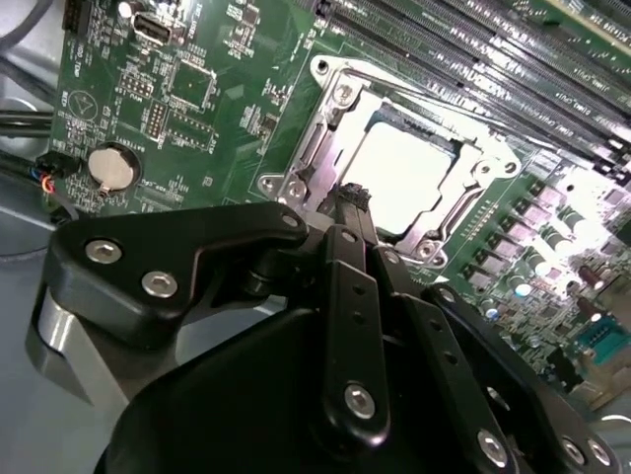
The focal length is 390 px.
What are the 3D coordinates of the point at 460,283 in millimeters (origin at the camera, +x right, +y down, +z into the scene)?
(78, 26, 207)

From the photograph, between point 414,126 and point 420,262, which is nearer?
point 414,126

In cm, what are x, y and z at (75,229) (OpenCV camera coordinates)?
(-4.5, -0.1, 7.3)

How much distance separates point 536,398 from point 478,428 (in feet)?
0.099

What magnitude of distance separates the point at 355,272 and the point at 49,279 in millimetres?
65

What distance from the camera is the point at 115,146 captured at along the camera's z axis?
0.170 m

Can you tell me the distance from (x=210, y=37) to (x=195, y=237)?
10.1 cm

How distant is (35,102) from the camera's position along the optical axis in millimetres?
179

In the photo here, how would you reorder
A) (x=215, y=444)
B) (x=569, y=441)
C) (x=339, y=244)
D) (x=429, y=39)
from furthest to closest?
1. (x=429, y=39)
2. (x=339, y=244)
3. (x=569, y=441)
4. (x=215, y=444)

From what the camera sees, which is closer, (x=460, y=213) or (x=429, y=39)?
(x=429, y=39)

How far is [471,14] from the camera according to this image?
142 millimetres

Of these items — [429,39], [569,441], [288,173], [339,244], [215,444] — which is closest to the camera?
[215,444]

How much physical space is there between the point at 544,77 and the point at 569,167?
45 mm

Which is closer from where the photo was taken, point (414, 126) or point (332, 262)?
point (332, 262)

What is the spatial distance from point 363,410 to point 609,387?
216 mm

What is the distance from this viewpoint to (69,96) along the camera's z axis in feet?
0.536

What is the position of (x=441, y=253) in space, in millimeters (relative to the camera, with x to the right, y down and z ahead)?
(63, 9, 195)

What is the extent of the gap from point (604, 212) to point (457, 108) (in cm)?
9.3

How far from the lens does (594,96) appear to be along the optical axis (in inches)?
6.16

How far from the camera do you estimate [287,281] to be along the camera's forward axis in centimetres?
11.1

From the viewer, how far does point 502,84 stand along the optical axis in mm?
154

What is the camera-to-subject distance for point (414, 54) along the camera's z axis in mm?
149

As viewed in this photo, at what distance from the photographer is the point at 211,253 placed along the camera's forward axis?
8.8cm
